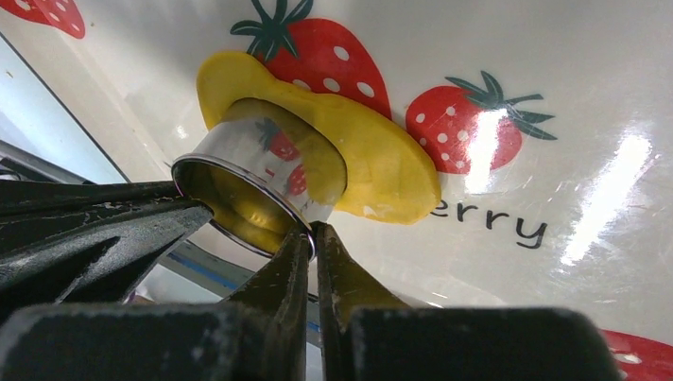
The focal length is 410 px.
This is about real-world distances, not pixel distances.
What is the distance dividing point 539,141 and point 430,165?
0.032 metres

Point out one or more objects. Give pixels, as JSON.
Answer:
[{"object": "metal ring cutter", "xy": [261, 164]}]

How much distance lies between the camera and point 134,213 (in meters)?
0.142

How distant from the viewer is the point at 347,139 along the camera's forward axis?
0.136 m

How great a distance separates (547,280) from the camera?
0.500 ft

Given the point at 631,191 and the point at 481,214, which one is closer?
the point at 631,191

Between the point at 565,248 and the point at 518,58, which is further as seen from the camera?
the point at 565,248

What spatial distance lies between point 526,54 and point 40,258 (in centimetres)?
15.4

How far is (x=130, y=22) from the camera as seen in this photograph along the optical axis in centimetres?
14.9

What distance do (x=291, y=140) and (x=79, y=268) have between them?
0.296 ft

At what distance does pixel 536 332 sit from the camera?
34 mm

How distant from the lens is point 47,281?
0.451 feet

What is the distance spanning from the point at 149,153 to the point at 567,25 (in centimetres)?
22.0

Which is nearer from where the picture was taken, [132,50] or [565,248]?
[565,248]

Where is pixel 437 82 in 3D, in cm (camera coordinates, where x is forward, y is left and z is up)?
(10.9, -2.7, 2.9)

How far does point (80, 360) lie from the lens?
0.031m

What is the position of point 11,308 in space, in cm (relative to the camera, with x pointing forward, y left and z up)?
(13.6, 11.4, -4.2)

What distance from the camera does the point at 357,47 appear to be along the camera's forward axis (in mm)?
112
